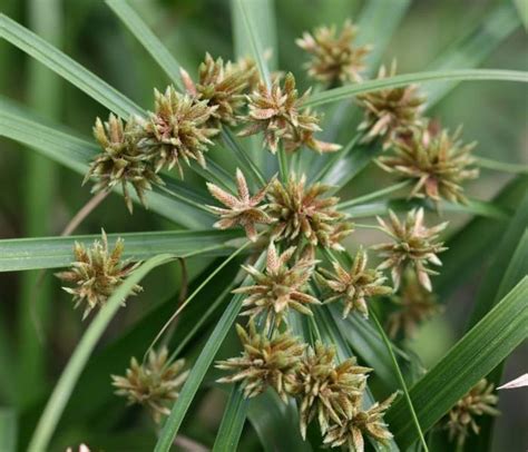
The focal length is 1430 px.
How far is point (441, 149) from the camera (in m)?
0.270
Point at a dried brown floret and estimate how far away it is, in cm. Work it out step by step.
Location: (433, 163)
Endpoints: (380, 157), (477, 176)
Apparent size = √((477 - 380)² + (176 - 157)²) = 99 px
True size ≈ 1.9 cm
Distance from the camera = focal length × true size / apparent size = 1430 × 1.9 / 99 = 27.4 cm
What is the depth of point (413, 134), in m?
0.275
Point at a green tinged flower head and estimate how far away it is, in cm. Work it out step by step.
Location: (283, 118)
Endpoints: (252, 94), (331, 151)
Apparent size = √((331 - 252)² + (151 - 94)²) = 97 px
True size ≈ 1.7 cm
Distance from the camera = focal length × true size / apparent size = 1430 × 1.7 / 97 = 25.1 cm
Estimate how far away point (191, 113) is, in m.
0.243
